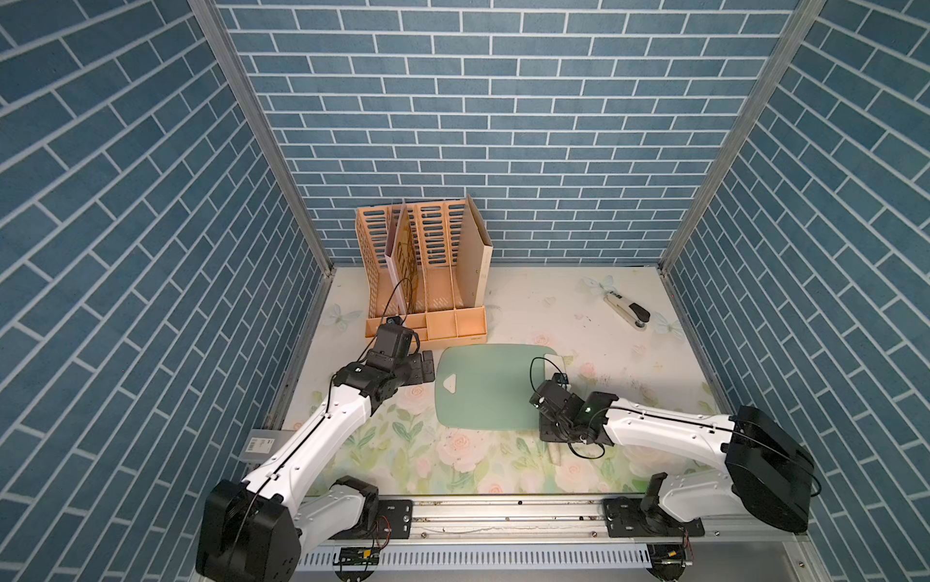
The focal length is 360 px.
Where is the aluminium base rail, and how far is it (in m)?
(462, 525), 0.744 m
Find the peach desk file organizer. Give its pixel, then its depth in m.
(428, 267), 1.206 m
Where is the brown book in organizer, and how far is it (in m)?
(400, 248), 0.901 m
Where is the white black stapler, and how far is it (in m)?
(638, 316), 1.052 m
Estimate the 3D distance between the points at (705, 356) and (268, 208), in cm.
130.5
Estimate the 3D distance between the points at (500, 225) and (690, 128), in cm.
56.7
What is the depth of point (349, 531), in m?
0.686
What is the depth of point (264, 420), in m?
0.925
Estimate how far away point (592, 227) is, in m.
1.153
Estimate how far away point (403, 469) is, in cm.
82.1
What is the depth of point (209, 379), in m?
0.733
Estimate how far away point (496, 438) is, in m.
0.865
